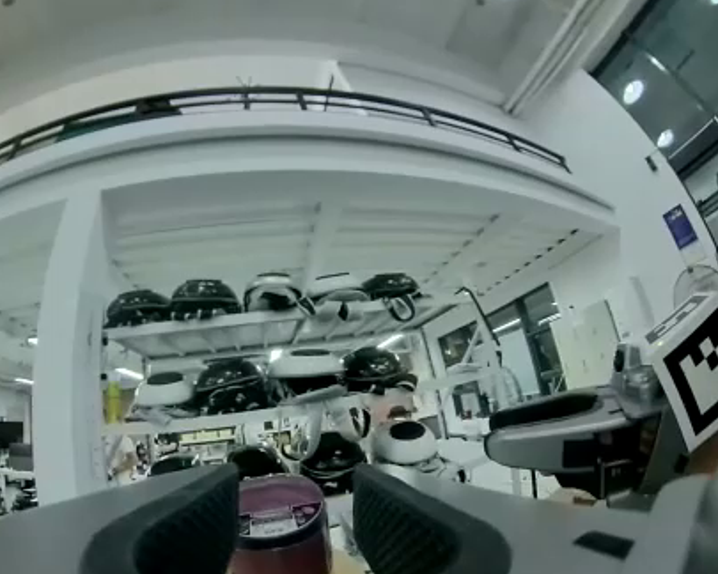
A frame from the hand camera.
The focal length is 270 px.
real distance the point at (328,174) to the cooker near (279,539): 5 ft
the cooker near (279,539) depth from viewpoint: 1 ft
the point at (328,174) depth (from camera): 5 ft
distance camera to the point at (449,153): 6 ft
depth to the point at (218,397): 3 ft
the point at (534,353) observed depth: 15 ft
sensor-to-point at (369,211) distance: 8 ft
